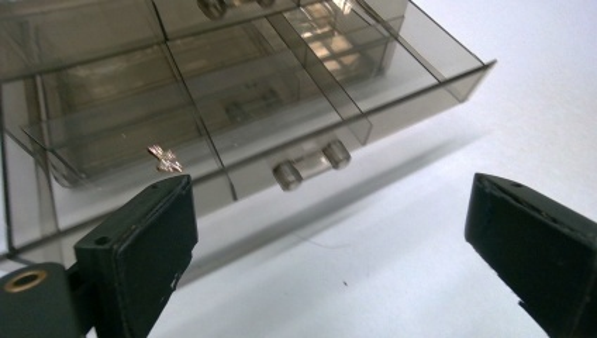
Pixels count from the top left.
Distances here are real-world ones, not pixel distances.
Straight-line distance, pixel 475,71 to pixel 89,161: two hundred twenty-three millimetres.
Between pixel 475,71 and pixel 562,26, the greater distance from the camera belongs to pixel 562,26.
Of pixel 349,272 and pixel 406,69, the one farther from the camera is pixel 406,69.
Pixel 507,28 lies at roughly two hundred eighty-nine millimetres from the camera.
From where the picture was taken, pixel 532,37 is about two hundred eighty-two millimetres away.
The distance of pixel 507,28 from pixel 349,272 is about two hundred eighty-six millimetres.
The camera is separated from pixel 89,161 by one hundred eighty-three millimetres.
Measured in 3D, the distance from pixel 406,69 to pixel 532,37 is one hundred thirty-nine millimetres.
